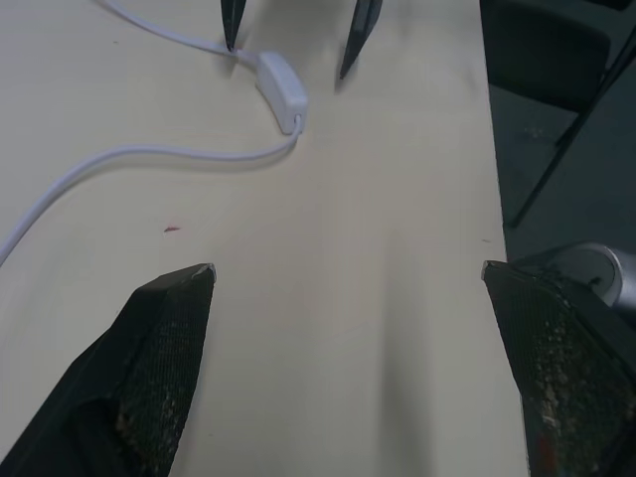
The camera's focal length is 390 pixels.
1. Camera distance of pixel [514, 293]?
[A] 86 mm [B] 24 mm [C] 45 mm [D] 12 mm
[A]
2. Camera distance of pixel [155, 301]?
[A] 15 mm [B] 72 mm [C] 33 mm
[B]
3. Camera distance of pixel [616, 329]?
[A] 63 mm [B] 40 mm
[A]
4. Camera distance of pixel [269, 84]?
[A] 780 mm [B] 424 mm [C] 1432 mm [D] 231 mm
[D]
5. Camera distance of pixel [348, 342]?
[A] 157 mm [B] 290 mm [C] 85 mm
[A]
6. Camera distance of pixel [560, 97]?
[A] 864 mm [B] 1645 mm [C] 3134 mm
[A]
